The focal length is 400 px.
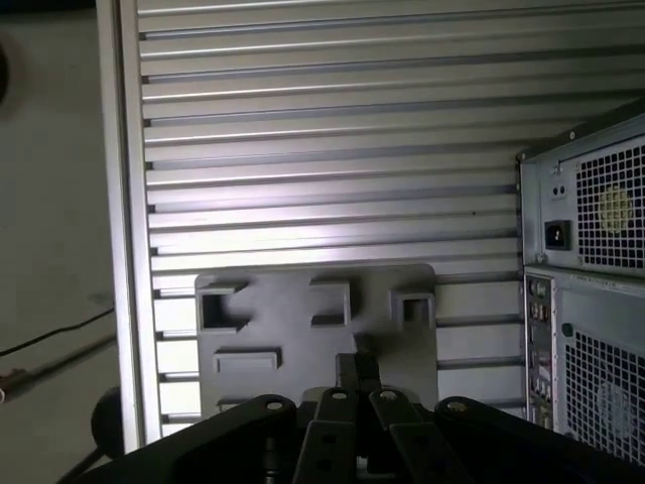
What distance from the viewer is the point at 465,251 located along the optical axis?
1.188ft

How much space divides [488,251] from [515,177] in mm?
71

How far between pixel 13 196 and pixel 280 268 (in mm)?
1229

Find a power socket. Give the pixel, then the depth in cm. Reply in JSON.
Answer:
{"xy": [557, 235], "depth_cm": 31.9}

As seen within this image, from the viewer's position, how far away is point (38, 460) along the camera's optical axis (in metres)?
1.22

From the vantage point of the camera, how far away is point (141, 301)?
0.37 m

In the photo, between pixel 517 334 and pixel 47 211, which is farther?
pixel 47 211

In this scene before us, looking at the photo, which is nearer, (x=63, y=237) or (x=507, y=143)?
(x=507, y=143)

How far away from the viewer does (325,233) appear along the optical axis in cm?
36.5

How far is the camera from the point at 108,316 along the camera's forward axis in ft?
3.90

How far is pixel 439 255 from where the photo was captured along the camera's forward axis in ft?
1.19

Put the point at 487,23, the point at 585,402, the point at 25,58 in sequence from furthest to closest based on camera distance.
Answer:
the point at 25,58, the point at 487,23, the point at 585,402

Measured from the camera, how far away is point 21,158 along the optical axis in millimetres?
1183

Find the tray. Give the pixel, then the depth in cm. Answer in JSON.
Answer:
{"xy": [301, 347], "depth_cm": 36.1}

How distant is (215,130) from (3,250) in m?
1.21

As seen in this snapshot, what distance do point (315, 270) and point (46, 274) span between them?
118.2 cm

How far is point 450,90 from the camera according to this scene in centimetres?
35.7

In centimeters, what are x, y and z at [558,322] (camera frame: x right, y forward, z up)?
(17.9, 30.0, -5.8)

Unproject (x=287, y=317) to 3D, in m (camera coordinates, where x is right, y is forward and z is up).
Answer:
(-0.032, 0.361, -0.064)
